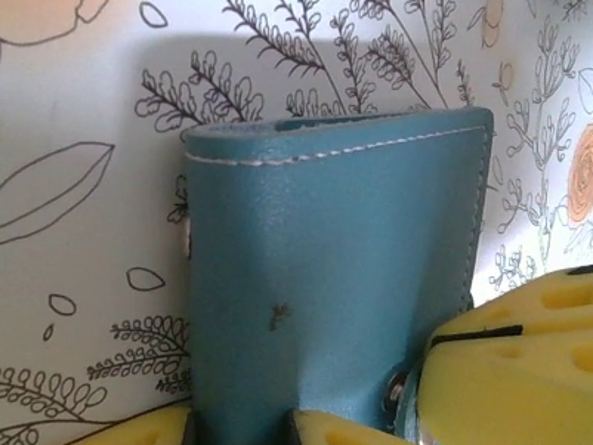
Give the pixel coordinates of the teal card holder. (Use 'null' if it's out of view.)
[345, 284]
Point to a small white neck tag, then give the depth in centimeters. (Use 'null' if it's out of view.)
null
